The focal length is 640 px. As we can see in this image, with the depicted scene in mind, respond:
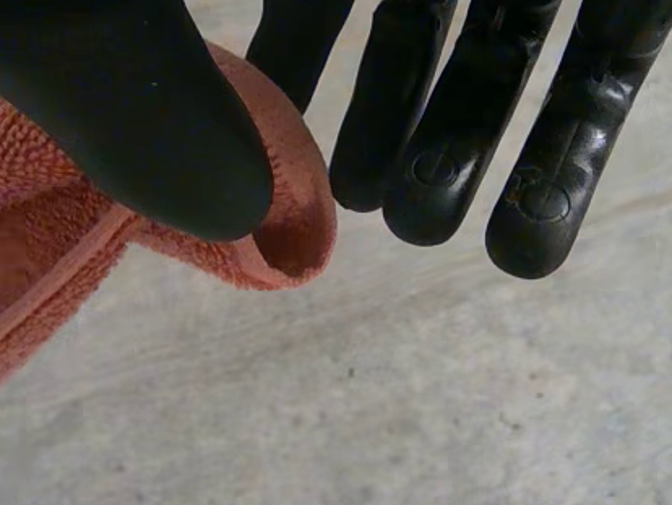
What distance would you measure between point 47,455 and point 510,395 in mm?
514

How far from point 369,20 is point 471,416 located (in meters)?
0.535

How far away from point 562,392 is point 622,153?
0.307 m

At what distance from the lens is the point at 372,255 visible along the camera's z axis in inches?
29.88

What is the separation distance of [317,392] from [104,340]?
10.15 inches

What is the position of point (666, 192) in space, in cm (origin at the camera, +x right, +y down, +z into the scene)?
(39.4, -7.2, 76.3)

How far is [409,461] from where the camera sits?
2.215 feet

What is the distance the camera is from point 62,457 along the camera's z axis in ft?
2.297

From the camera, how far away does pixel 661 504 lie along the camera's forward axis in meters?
0.645

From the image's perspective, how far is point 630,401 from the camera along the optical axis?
0.682 meters

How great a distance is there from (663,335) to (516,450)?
0.209 meters

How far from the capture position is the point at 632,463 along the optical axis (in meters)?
0.660

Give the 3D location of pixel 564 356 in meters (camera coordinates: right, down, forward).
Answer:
(0.251, 0.114, 0.704)

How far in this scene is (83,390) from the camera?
72.5 centimetres

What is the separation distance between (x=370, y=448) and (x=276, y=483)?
0.349 ft

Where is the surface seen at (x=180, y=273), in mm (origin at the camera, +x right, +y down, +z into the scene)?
(-186, 25, 766)

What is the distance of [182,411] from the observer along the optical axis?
70.9cm

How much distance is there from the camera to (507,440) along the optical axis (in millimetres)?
676
